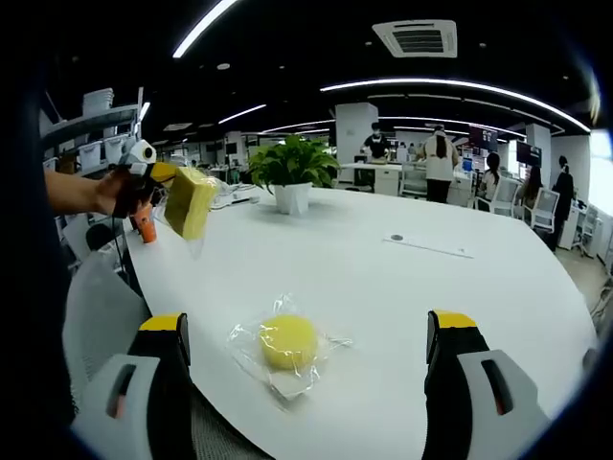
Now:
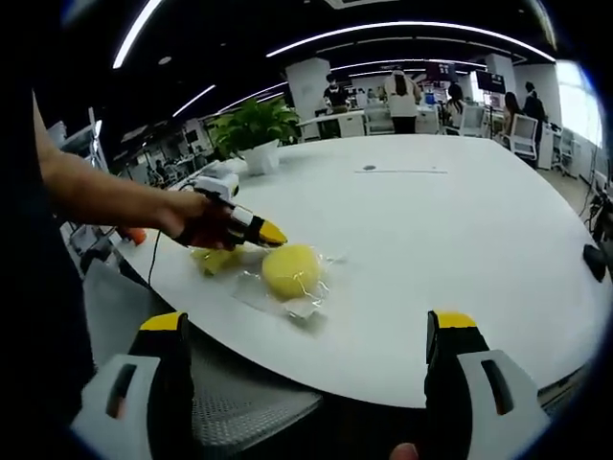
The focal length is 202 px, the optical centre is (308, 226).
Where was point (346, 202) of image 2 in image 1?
[364, 275]
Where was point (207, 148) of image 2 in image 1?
[243, 164]
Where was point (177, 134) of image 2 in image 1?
[218, 141]
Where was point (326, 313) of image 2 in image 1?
[314, 397]
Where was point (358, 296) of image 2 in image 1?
[349, 387]
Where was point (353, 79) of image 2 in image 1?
[398, 131]
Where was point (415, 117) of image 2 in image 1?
[449, 182]
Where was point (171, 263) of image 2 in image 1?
[172, 280]
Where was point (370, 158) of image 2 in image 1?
[399, 226]
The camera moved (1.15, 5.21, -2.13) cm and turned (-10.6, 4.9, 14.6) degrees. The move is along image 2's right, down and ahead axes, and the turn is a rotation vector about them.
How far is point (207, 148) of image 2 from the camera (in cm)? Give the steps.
Same point in image 1: (243, 164)
Lens distortion: too large to triangulate
Estimated depth ≈ 473.5 cm
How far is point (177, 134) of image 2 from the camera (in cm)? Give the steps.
Same point in image 1: (218, 141)
Lens distortion: too large to triangulate
Estimated depth ≈ 458.1 cm
